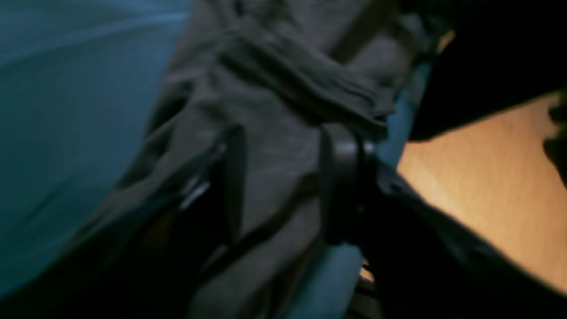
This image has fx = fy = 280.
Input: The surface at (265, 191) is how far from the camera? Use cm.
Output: 17.0
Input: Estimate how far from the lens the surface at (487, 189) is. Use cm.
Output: 124.7
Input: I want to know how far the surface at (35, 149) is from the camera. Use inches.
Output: 7.4
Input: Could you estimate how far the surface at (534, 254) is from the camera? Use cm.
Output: 124.1
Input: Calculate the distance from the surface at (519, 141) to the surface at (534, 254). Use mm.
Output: 547
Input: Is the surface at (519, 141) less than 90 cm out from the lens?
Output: no
